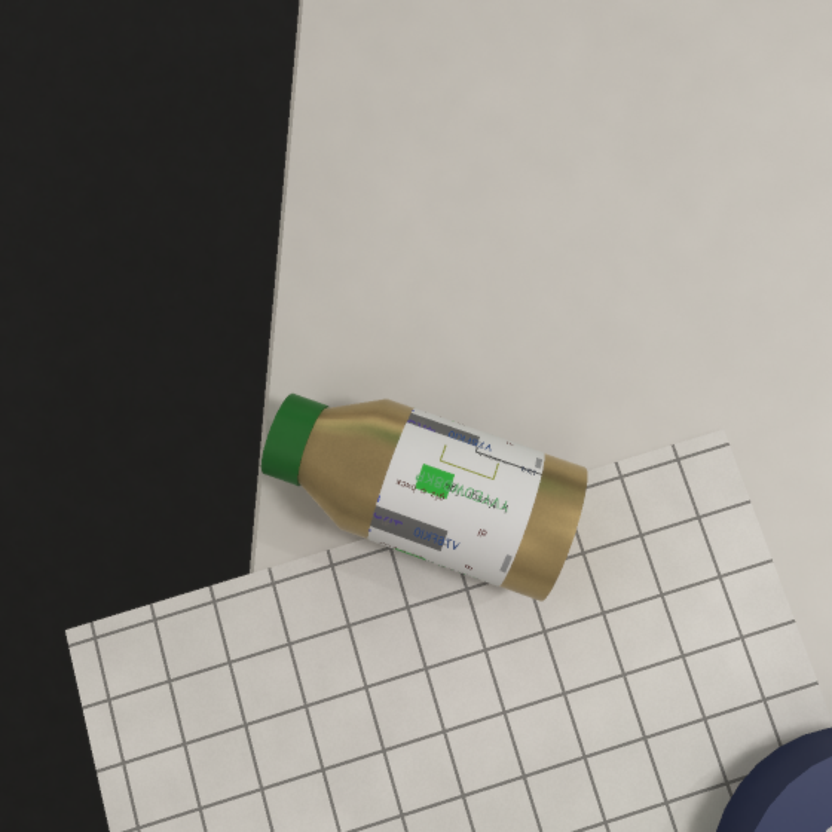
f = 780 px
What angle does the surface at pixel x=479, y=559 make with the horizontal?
49°
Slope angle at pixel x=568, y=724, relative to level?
0°
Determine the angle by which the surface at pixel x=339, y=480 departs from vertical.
53°
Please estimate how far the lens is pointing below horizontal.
81°
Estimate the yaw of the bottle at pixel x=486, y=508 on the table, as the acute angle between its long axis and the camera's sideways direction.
19°
